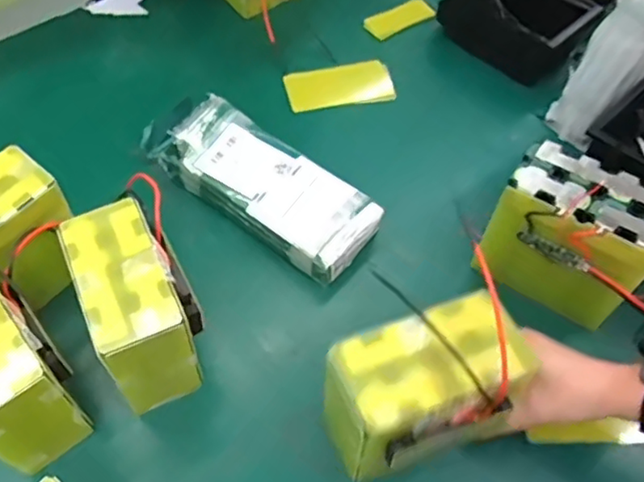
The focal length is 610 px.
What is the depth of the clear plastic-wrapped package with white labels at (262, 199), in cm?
71.0
